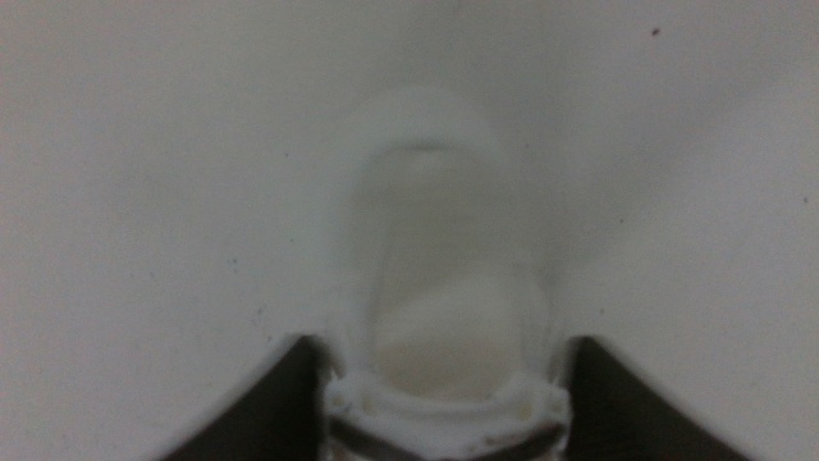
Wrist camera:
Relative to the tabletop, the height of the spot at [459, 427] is 0.036 m.
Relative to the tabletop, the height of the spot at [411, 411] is 0.034 m.
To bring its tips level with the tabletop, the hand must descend 0.022 m.
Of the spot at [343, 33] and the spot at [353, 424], the spot at [343, 33] is lower.
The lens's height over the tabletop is 0.141 m.
